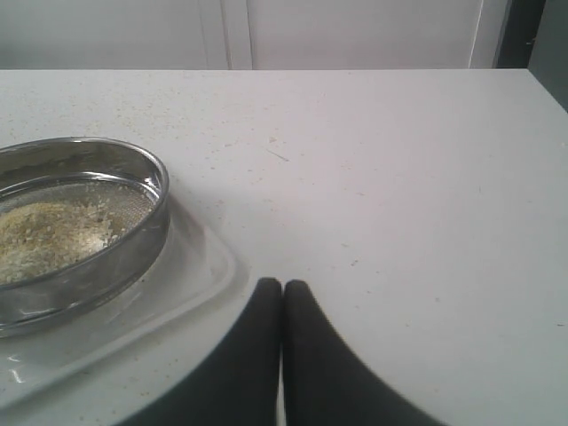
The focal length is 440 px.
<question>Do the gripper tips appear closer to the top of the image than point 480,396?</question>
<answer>yes</answer>
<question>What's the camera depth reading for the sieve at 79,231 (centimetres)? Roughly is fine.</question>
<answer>38</answer>
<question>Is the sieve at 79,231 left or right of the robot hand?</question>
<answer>left</answer>
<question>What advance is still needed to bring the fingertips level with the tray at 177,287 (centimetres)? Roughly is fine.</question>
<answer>20</answer>
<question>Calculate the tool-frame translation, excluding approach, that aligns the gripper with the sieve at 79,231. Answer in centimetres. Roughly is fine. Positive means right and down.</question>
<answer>[-17, 9]</answer>
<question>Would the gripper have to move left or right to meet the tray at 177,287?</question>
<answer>left</answer>
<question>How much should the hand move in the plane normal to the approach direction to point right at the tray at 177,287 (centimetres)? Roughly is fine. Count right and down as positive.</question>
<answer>[-8, 12]</answer>
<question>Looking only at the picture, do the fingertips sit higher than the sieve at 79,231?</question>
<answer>no</answer>
